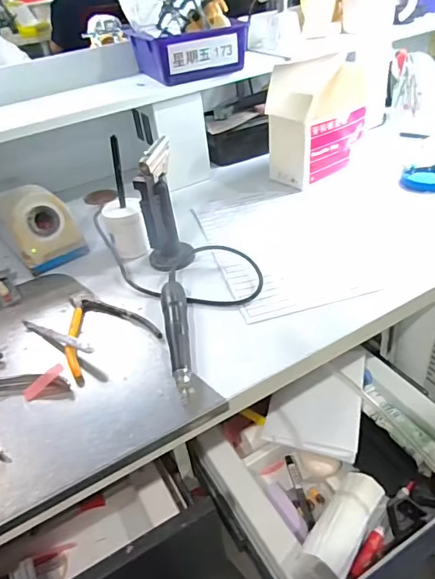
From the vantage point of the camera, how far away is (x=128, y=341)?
0.497m

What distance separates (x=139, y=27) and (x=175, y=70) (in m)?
0.143

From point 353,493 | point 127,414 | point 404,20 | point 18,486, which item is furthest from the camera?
point 404,20

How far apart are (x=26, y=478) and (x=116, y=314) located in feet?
0.682

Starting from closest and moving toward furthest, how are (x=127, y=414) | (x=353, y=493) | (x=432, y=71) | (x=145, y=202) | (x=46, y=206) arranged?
(x=127, y=414)
(x=353, y=493)
(x=145, y=202)
(x=46, y=206)
(x=432, y=71)

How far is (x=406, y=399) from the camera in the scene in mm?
564

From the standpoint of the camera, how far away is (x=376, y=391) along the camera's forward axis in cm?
58.8

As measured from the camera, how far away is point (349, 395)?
54.1 centimetres

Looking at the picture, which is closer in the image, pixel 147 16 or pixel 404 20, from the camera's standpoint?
pixel 147 16

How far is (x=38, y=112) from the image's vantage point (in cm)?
71.4

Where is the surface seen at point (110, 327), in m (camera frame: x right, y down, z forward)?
(-0.122, 0.043, 0.523)

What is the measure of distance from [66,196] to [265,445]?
55.6 cm

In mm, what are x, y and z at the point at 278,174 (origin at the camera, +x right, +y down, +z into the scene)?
(103, -195, 776)

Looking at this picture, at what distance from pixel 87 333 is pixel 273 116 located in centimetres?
45.4

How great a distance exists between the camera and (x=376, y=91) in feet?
3.143

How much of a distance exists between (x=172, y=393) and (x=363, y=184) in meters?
0.500

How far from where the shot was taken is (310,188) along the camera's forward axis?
0.754 meters

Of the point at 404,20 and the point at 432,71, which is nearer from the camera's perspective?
the point at 404,20

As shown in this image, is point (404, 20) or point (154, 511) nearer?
point (154, 511)

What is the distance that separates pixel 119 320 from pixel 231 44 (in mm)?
464

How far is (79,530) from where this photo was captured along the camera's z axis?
0.500 m

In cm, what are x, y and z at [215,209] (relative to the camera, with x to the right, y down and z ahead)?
(-0.3, -12.7, 72.6)

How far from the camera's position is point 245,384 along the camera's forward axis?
43.3cm
